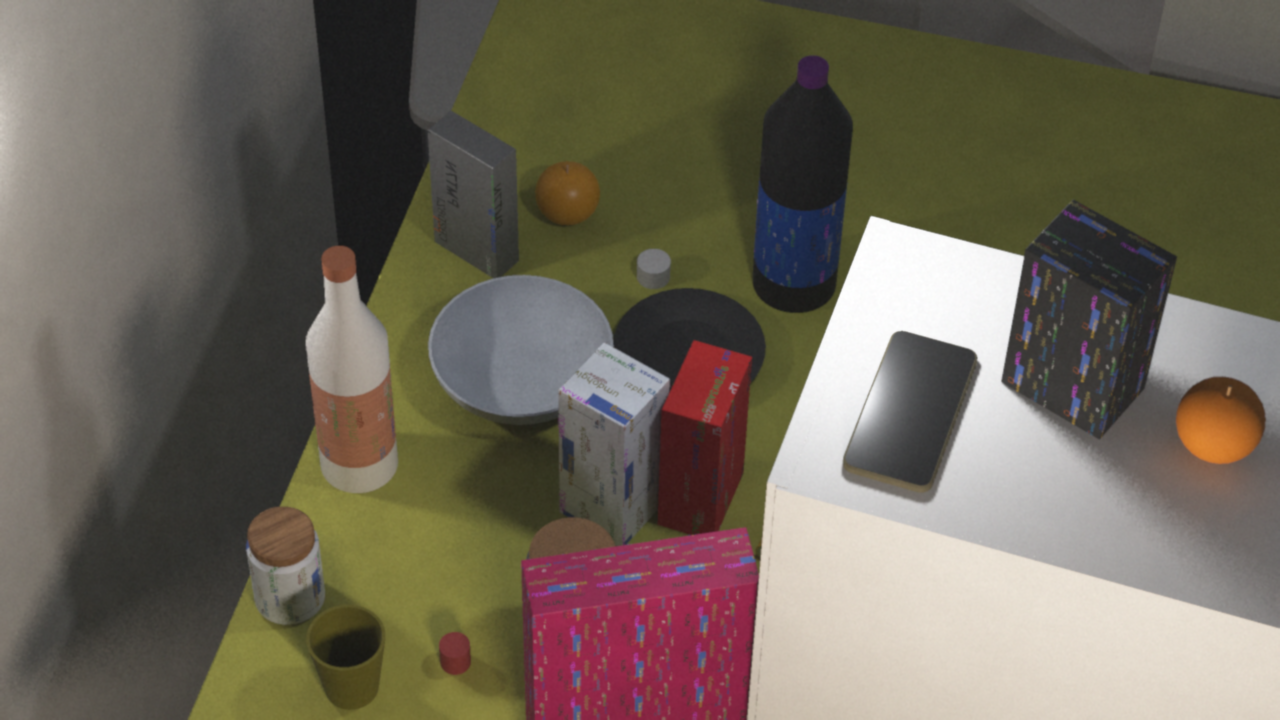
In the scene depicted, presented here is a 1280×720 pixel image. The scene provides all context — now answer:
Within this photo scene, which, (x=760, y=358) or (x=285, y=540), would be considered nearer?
(x=285, y=540)

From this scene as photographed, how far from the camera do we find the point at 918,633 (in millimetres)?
2213

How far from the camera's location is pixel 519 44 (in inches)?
121.56

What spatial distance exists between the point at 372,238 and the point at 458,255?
1.253 metres

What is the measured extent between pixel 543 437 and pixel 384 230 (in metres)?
1.448

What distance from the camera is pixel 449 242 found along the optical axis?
9.430ft

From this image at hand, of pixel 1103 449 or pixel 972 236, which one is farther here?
pixel 972 236

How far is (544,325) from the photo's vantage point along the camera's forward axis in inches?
110.46

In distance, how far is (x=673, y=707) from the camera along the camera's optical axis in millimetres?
2404

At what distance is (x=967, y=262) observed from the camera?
90.03 inches

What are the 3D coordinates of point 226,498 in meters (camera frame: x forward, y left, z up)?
(3.422, 0.515, -0.172)

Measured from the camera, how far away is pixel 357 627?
2514mm

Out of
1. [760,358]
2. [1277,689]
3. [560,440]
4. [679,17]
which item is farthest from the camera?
[679,17]

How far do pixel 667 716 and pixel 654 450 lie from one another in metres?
0.288

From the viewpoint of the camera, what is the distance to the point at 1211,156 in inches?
117.81

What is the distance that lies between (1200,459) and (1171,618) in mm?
141

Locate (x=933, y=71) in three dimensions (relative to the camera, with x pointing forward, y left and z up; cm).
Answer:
(307.0, -32.8, 32.2)
